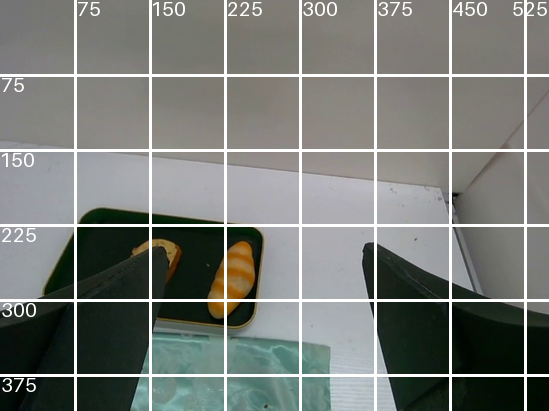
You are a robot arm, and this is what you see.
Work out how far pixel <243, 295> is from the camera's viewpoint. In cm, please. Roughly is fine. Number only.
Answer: 51
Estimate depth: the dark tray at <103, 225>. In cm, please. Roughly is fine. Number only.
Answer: 59
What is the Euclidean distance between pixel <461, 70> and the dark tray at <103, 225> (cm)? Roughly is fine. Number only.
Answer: 63
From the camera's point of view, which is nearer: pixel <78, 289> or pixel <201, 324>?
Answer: pixel <78, 289>
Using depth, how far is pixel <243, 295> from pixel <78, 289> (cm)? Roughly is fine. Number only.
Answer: 43
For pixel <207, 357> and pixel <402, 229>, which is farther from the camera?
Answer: pixel <402, 229>
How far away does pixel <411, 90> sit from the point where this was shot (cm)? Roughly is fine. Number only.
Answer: 54
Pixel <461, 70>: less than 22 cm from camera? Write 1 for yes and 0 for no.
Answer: 0
